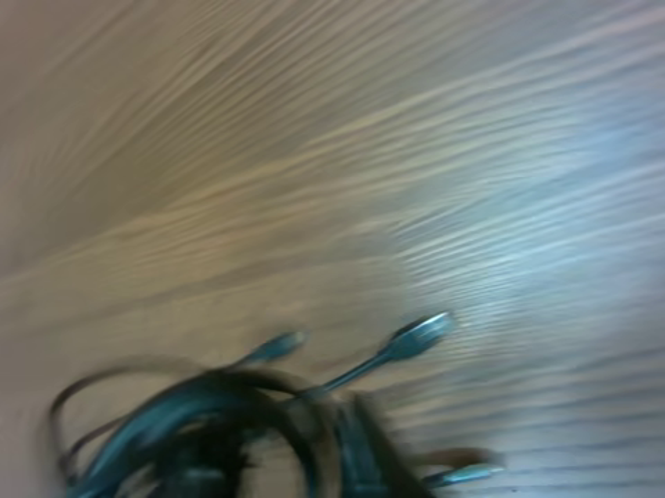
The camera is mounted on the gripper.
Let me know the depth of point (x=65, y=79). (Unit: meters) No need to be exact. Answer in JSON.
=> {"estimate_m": 0.47}
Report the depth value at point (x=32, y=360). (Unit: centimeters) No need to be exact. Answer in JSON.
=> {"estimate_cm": 48}
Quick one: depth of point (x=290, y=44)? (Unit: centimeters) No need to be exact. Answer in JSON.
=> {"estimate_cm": 32}
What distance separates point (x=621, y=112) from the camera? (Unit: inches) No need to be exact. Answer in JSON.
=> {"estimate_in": 9}
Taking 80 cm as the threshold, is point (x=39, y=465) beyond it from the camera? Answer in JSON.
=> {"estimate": false}
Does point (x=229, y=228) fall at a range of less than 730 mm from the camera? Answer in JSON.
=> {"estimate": true}
